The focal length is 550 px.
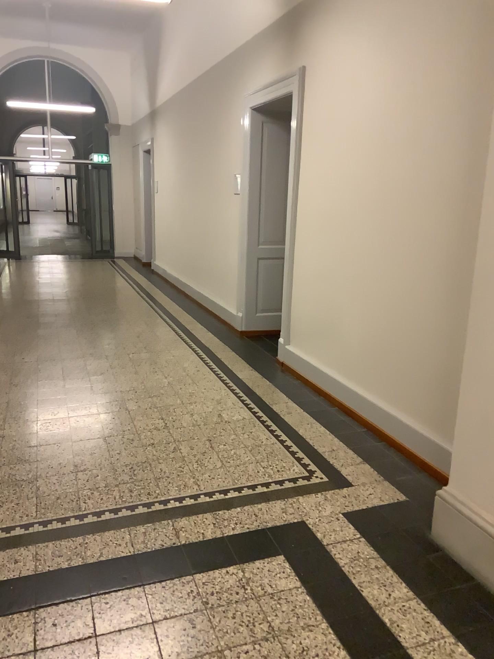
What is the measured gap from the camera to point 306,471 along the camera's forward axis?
10.0 ft

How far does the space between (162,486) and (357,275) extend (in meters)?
1.94

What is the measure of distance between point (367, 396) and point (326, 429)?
1.29 feet

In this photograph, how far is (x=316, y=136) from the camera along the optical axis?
13.8ft

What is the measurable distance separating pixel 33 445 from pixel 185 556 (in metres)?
1.41

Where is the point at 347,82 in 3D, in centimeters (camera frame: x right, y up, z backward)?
(70, 166, -378)

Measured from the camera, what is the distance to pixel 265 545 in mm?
2400

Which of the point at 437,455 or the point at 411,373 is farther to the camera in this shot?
the point at 411,373

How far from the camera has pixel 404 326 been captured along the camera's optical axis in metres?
3.33

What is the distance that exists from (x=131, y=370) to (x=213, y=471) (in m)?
1.82

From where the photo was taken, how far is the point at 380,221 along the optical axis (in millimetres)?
3508

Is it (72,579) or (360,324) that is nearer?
(72,579)

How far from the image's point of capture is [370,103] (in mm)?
3537

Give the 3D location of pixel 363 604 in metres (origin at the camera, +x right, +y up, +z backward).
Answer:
(0.44, -1.07, -2.08)

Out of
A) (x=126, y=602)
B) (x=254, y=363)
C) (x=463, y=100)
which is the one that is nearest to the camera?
(x=126, y=602)

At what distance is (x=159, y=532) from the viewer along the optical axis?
8.11 ft

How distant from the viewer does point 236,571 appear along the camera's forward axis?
2232 millimetres

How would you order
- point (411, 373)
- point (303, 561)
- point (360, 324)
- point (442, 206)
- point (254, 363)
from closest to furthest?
point (303, 561)
point (442, 206)
point (411, 373)
point (360, 324)
point (254, 363)

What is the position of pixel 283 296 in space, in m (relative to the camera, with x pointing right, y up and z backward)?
(0.34, 0.24, -4.95)

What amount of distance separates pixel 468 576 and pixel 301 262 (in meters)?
2.84

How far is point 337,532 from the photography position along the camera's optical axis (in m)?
2.51

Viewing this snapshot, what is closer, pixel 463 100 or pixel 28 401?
pixel 463 100

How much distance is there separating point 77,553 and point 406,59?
10.2 feet
